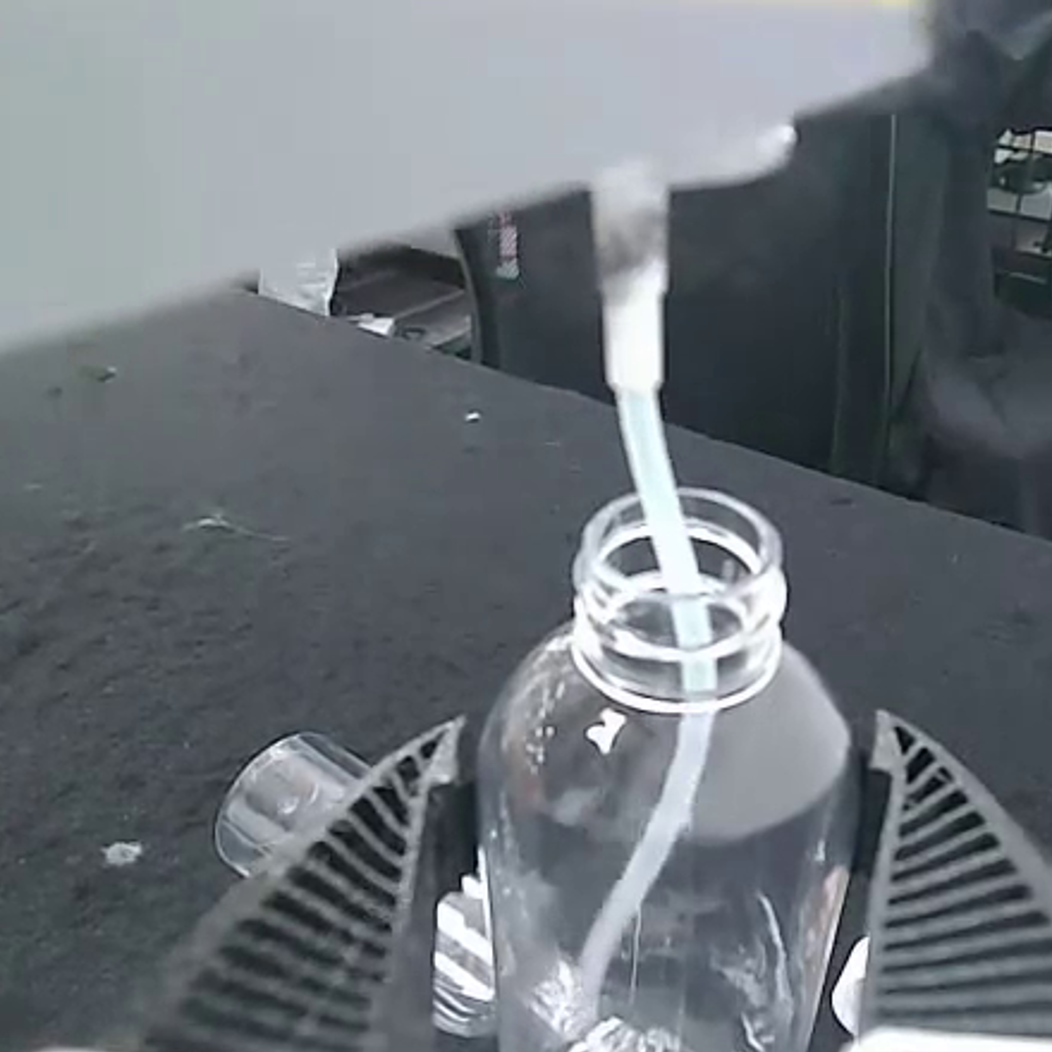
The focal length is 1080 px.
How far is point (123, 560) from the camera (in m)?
0.394
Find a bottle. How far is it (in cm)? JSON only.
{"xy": [675, 1046], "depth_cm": 12.9}
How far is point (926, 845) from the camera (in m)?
0.107
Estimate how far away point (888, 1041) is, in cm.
8.0
